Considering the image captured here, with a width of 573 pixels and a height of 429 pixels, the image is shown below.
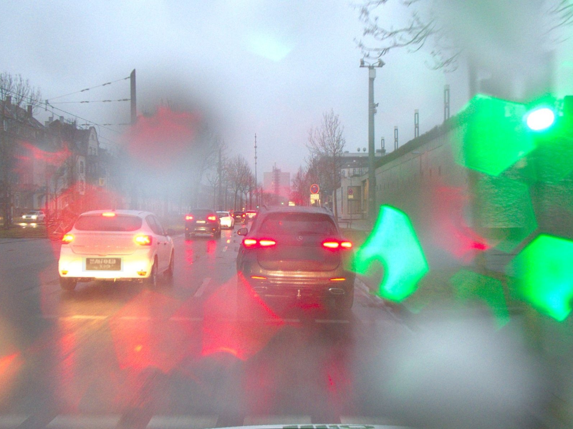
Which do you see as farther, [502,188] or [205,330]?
[502,188]

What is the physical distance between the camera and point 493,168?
29295mm

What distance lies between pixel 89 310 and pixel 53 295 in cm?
65

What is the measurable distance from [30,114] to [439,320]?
39.8 meters

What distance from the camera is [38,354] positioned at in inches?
390

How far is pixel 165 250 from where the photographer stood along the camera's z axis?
39.9 feet

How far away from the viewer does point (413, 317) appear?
8.38 metres

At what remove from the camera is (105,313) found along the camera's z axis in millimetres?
10051

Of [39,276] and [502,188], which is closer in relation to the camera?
[39,276]

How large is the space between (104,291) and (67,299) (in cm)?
62

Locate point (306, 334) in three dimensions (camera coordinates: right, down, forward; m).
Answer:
(0.28, 1.60, 8.08)

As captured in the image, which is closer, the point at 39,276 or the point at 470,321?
the point at 470,321

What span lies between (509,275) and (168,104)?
33399 mm

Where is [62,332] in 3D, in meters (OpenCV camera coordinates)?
(-3.83, 1.93, 10.00)

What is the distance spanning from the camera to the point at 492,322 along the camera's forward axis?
790cm

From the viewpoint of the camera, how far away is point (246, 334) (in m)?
7.95

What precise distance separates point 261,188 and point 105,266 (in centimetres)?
362

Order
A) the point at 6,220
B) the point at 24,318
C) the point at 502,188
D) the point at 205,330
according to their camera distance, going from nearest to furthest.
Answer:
the point at 205,330
the point at 24,318
the point at 502,188
the point at 6,220

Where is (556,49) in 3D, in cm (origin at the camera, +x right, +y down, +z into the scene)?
(259, -151, 549)

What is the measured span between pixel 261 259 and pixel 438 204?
30.8 metres

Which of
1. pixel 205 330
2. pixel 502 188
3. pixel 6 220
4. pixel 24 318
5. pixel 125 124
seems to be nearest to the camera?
pixel 205 330

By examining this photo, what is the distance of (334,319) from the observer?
8.14 m

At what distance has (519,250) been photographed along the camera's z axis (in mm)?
17966
